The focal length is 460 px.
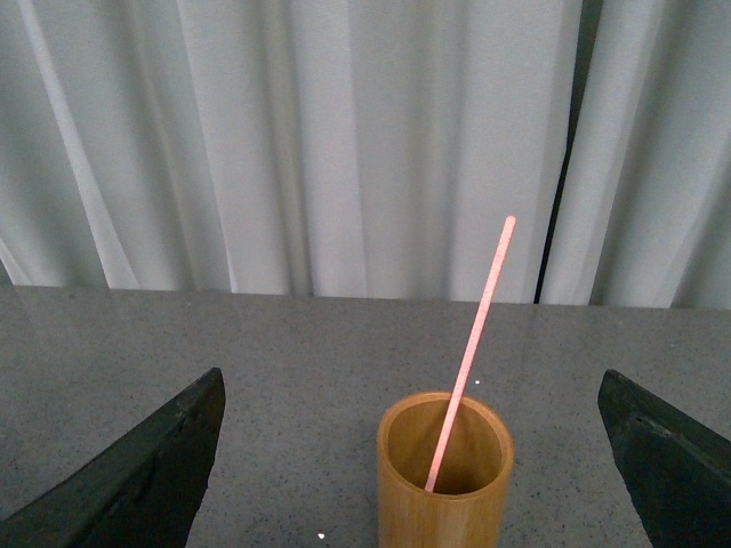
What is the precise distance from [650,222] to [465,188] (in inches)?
9.68

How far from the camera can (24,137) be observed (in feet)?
1.953

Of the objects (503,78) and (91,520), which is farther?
(503,78)

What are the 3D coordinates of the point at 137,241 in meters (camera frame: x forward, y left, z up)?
(0.636, 0.321, 0.054)

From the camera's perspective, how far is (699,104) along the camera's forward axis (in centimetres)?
49.8

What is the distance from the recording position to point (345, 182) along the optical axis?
562 millimetres

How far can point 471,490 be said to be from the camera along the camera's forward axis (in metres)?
0.315

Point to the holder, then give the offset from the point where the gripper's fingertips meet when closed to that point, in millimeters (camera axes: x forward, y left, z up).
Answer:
(444, 485), offset (230, -50, -128)

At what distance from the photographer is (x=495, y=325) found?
595 mm

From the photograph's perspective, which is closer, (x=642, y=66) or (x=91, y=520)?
(x=91, y=520)

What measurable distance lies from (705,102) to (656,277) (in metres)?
0.224

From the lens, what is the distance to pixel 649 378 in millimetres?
505

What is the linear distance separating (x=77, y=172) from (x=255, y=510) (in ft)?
1.578

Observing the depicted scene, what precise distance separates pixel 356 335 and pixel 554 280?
0.936 feet

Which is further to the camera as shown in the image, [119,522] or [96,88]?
[96,88]

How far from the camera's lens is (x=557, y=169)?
55.2 cm

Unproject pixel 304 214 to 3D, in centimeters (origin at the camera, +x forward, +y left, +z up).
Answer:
(63.4, 8.6, 9.1)

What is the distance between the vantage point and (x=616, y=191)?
0.572m
